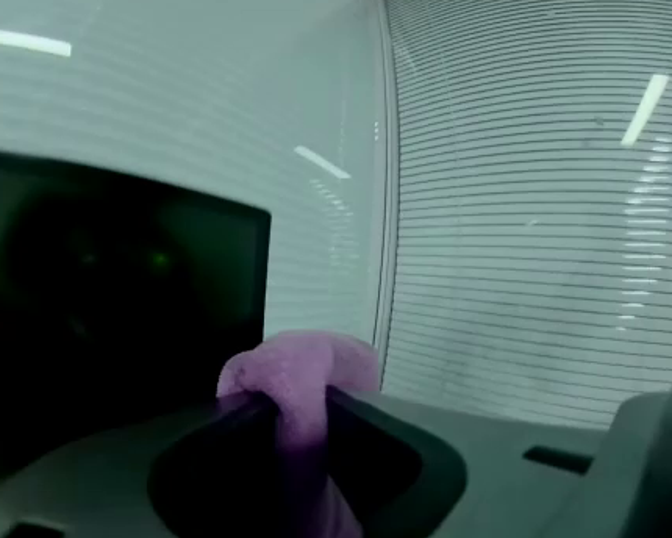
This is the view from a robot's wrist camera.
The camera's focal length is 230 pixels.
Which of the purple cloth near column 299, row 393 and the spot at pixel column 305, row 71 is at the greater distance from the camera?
The spot at pixel column 305, row 71 is deeper.
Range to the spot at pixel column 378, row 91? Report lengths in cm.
61 centimeters.
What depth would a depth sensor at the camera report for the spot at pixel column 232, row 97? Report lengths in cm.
Looks like 26 centimeters.
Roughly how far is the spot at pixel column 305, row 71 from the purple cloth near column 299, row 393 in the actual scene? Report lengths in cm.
Just about 52 centimeters.
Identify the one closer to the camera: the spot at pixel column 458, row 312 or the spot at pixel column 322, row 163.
Going with the spot at pixel column 322, row 163.
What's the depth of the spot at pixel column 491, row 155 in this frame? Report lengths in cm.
About 49 centimeters.
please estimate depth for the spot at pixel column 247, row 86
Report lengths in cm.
Somewhere near 28 centimeters.
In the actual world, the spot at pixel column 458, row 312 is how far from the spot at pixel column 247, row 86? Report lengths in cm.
It's about 59 centimeters.
